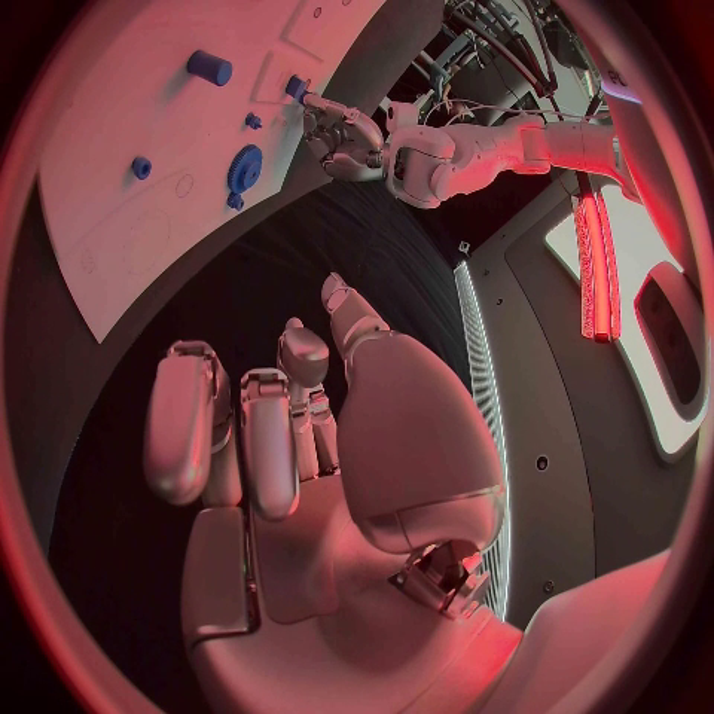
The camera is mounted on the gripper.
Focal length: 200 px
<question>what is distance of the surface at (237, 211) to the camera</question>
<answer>0.3 m</answer>
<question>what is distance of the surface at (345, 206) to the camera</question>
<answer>1.3 m</answer>
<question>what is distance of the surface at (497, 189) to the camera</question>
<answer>2.1 m</answer>
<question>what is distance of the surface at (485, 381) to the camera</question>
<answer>1.5 m</answer>
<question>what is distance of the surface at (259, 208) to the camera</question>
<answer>0.4 m</answer>
